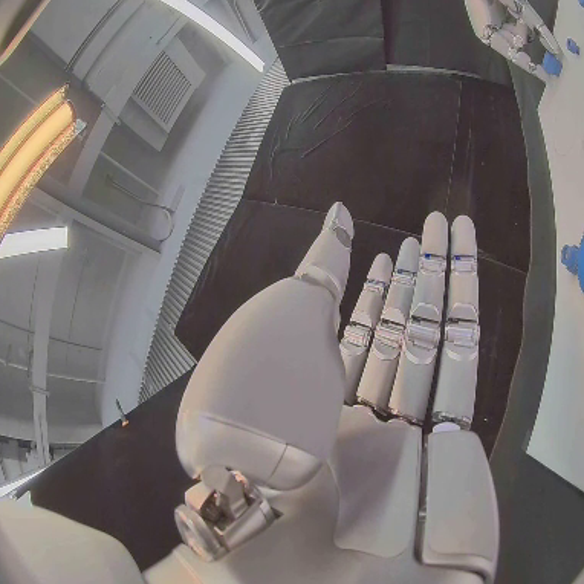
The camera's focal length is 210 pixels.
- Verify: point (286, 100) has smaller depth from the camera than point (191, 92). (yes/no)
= Yes
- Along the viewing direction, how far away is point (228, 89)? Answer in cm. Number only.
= 152
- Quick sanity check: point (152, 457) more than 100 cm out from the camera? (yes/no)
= No
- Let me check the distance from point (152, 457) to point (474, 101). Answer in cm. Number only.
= 175
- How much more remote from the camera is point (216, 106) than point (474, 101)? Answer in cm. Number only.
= 97
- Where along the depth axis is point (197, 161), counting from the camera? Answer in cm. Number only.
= 148
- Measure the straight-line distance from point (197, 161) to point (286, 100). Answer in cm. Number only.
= 83
